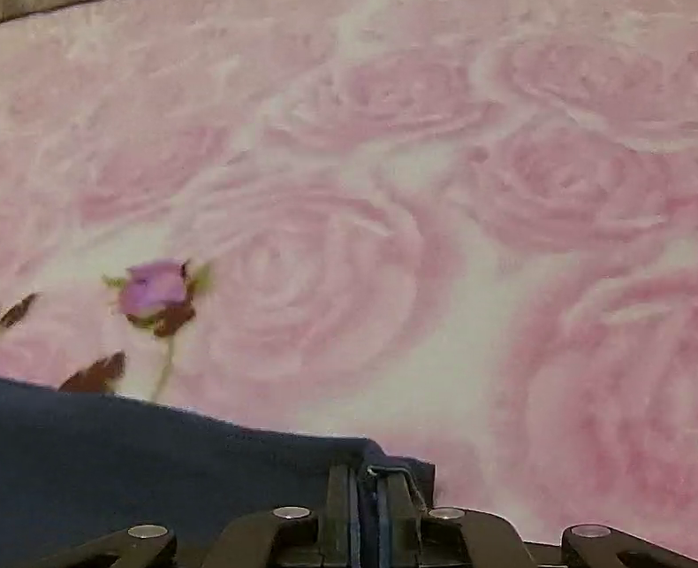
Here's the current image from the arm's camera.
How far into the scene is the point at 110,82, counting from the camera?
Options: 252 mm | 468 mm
468 mm

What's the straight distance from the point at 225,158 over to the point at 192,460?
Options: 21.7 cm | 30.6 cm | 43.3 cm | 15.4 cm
21.7 cm

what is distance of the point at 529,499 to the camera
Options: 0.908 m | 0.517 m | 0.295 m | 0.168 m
0.168 m

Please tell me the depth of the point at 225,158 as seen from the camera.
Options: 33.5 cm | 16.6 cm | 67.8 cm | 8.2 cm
33.5 cm

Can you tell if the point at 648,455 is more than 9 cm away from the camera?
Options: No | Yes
Yes

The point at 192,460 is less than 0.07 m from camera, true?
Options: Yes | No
No

